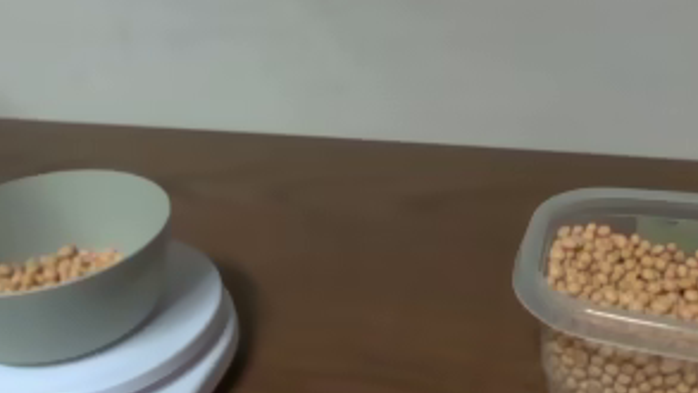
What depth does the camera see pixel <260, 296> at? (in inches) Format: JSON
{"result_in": 17.7}

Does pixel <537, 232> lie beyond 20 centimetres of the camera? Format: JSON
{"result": true}

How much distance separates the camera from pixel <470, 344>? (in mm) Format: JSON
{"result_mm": 399}

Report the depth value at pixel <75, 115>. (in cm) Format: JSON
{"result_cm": 72.9}

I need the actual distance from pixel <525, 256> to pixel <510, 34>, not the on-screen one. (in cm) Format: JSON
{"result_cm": 29.3}

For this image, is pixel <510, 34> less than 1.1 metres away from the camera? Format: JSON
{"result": true}

